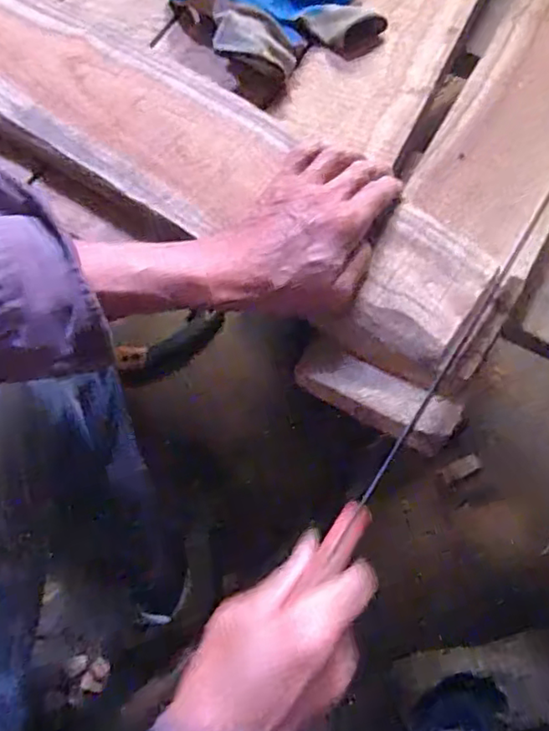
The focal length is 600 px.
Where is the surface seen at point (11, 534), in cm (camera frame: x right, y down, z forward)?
(-21.7, 13.8, 53.0)

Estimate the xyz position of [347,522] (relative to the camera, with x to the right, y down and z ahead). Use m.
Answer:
(0.043, 0.090, 0.359)

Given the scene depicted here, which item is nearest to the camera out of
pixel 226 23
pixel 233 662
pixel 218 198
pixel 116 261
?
pixel 233 662

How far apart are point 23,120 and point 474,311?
1.327 ft

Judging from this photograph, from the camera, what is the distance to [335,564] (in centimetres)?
34.8

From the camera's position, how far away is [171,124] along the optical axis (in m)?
0.501

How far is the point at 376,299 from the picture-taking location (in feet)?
1.403

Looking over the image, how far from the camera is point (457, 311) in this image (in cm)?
41.8

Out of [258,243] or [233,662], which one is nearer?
[233,662]

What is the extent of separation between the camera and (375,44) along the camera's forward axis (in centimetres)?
56.5

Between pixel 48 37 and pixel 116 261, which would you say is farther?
pixel 48 37

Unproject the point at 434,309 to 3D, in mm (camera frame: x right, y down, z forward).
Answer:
(114, -41, 420)

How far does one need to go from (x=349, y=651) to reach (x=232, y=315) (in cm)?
71.8

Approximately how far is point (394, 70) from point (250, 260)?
11.40 inches

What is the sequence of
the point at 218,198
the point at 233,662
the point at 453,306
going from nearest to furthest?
the point at 233,662
the point at 453,306
the point at 218,198

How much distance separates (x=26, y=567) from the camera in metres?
0.535

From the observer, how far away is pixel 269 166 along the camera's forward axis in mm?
476

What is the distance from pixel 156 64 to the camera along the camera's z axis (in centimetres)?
52.5

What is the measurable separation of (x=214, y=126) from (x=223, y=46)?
8.5 cm

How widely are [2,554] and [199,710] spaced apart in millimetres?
275

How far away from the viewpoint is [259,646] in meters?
0.333

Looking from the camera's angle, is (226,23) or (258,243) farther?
(226,23)

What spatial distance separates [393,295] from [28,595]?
38.8 cm
